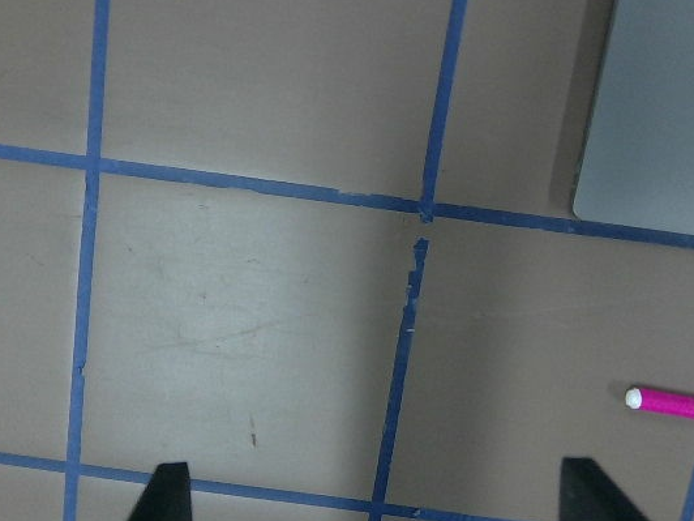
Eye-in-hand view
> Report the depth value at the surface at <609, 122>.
0.418 m
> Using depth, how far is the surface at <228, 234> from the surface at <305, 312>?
0.081 m
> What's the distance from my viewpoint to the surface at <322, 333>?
0.454 m
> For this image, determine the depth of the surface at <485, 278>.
0.446 m
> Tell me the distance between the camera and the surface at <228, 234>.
0.439 m
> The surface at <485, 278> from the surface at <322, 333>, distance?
0.127 m
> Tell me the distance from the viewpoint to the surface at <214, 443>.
0.471 m
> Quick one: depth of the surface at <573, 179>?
0.431 m
